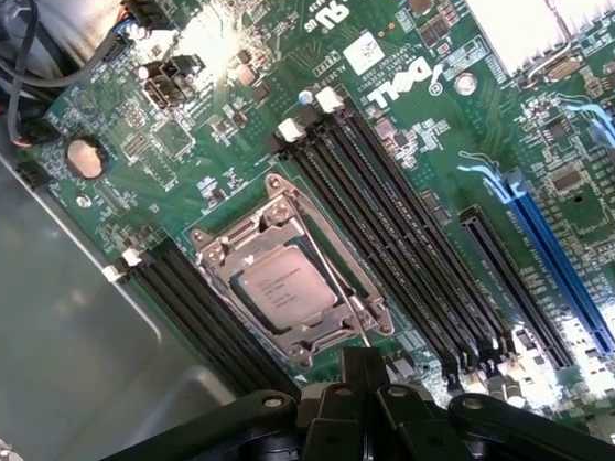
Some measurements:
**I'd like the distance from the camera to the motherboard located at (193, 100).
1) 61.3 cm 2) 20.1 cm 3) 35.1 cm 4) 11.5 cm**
2) 20.1 cm

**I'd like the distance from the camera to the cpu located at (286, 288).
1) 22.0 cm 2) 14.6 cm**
1) 22.0 cm

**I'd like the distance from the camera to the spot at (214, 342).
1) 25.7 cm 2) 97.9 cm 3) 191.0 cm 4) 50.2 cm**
1) 25.7 cm

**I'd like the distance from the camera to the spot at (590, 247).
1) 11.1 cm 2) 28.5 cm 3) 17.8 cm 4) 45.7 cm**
3) 17.8 cm

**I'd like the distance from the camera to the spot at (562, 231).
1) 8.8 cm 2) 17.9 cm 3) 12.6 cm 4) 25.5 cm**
2) 17.9 cm

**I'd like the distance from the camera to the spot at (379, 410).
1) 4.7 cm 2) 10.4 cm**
2) 10.4 cm

